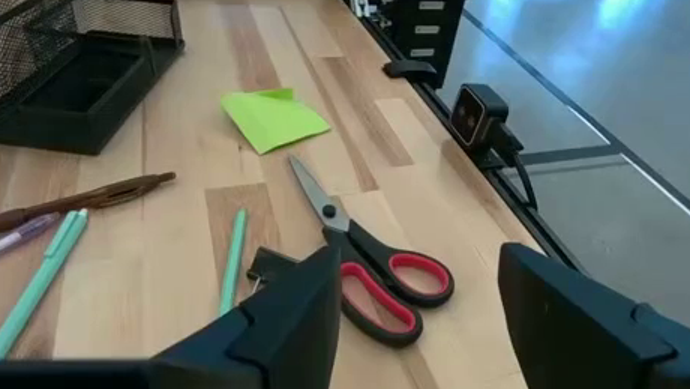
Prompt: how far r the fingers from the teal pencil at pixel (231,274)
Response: 22.9 centimetres

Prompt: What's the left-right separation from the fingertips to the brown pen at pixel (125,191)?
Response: left by 19.9 centimetres

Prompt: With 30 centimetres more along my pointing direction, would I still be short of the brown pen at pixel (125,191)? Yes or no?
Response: no

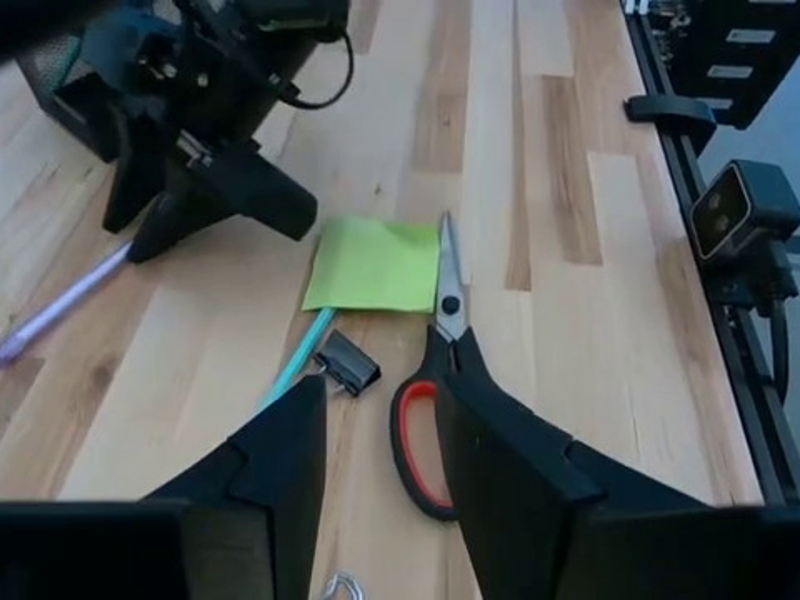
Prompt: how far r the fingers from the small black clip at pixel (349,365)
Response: 17.3 centimetres

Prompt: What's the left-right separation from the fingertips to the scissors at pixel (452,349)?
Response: right by 5.2 centimetres

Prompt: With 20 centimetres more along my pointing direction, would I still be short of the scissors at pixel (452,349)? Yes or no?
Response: no

